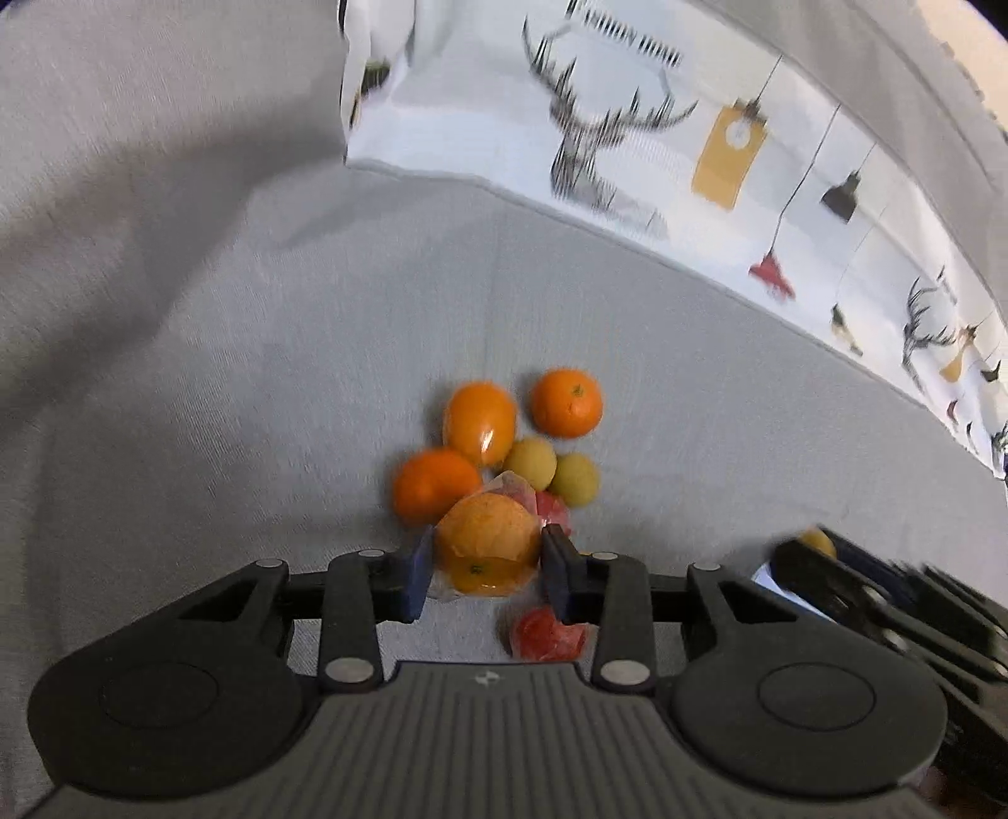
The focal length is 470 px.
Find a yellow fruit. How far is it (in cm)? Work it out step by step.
Pixel: (530, 458)
Opposite edges: (512, 447), (554, 473)
Size in pixels = √((554 − 512)² + (473 − 447)²) = 49 px
True size ≈ 2.3 cm
Distance from the camera = focal length × true size / size in pixels = 470 × 2.3 / 49 = 22.1 cm
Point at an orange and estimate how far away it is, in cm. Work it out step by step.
Pixel: (565, 396)
Opposite edges: (531, 403), (603, 403)
Size in pixels = 603 − 531 = 72 px
True size ≈ 3.7 cm
Distance from the camera = focal length × true size / size in pixels = 470 × 3.7 / 72 = 24.2 cm
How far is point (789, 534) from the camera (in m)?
0.281
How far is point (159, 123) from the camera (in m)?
0.095
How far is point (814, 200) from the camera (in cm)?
40.7
